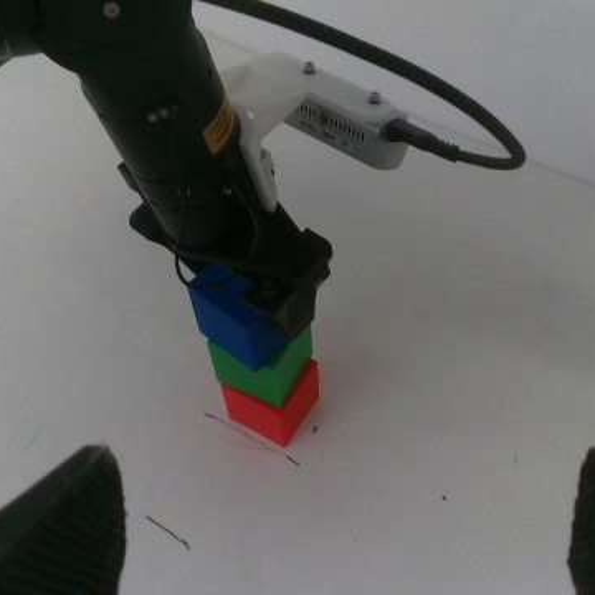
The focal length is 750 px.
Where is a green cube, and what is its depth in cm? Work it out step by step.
Location: (268, 382)
Edge pixels: (217, 377), (303, 366)
Size in the image = √((303 - 217)² + (377 - 366)²) = 87 px
True size ≈ 6.0 cm
Depth = focal length · true size / size in the image = 750 · 6.0 / 87 = 51.7 cm
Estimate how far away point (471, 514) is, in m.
0.502
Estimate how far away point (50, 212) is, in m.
0.698
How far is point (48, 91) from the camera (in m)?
0.812
